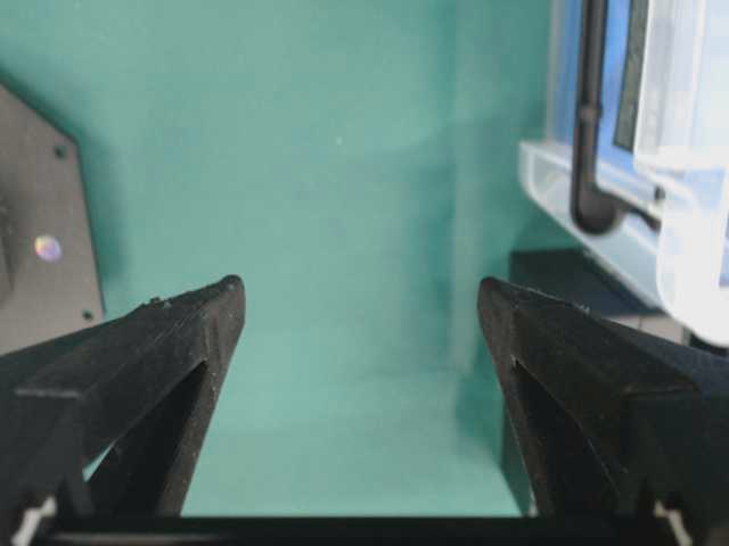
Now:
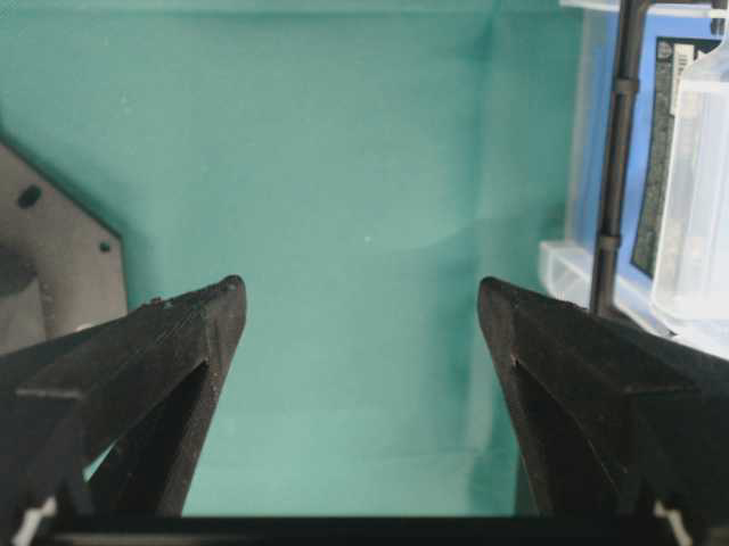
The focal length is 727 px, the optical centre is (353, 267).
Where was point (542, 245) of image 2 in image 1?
[522, 145]
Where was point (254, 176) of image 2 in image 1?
[217, 76]
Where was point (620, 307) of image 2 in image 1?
[602, 185]
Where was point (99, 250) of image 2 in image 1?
[54, 155]
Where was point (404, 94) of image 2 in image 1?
out of view
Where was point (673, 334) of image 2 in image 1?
[660, 194]
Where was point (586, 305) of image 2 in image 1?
[568, 199]
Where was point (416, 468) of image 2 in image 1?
[398, 389]
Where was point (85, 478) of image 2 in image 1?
on the gripper
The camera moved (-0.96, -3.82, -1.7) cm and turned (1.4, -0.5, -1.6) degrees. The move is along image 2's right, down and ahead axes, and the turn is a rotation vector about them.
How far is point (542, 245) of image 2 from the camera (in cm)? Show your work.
Same point in image 1: (522, 145)
Lens distortion: small
Without the rotation = (522, 145) rotated by (-1.4, 0.5, 1.6) degrees = (531, 168)
Shift in y = 168 − 245 = -77 px
Pixels from centre = 168 − 267 = -99 px
Depth = (focal length × move down − pixels from centre × move ahead) / shift = (727 × (-3.82) − (-99) × (-1.7)) / (-77) = (-2777.14 − 168.3) / (-77) = -2945.44 / (-77) = 38.3 cm
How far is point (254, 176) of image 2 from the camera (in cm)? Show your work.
Same point in image 1: (217, 76)
Lens distortion: small
Without the rotation = (217, 76) rotated by (-1.4, 0.5, 1.6) degrees = (229, 92)
Shift in y = 92 − 176 = -84 px
Pixels from centre = 92 − 267 = -175 px
Depth = (focal length × move down − pixels from centre × move ahead) / shift = (727 × (-3.82) − (-175) × (-1.7)) / (-84) = (-2777.14 − 297.5) / (-84) = -3074.64 / (-84) = 36.6 cm
